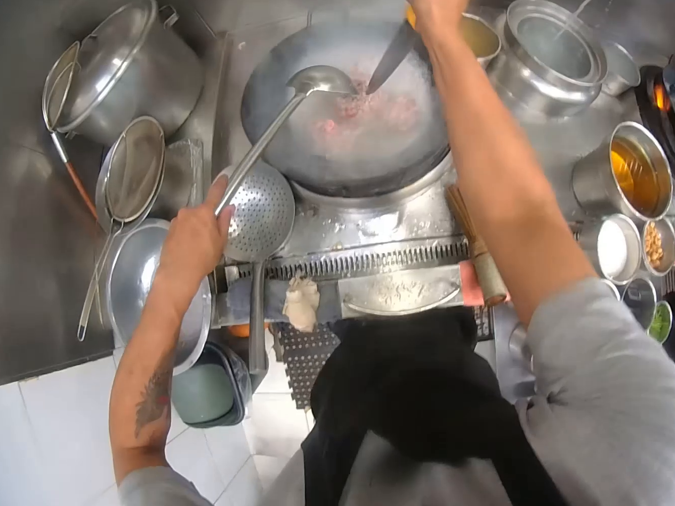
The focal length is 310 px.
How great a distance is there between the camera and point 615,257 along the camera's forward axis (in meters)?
0.473

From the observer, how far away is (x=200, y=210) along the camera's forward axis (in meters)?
0.357

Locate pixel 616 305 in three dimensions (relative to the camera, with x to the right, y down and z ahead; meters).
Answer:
(0.208, 0.037, 0.159)

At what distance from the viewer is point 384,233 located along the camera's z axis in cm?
72.3

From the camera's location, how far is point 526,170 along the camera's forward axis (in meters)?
0.244

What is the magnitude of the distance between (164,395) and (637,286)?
1034 mm

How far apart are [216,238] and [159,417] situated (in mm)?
227

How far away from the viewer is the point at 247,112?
21.60 inches

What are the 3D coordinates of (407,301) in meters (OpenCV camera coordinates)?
(0.138, 0.096, 0.594)

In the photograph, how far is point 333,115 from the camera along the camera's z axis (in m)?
0.589

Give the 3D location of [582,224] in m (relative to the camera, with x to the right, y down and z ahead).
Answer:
(0.645, -0.088, 0.635)

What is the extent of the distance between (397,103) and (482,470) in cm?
59.9

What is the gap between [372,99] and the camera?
0.555 metres

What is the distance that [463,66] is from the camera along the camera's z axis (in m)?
0.257

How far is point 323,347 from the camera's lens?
1.433 m

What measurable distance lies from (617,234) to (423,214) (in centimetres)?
47.7

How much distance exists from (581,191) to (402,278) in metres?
0.567

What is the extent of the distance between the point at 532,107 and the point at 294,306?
83.8 cm
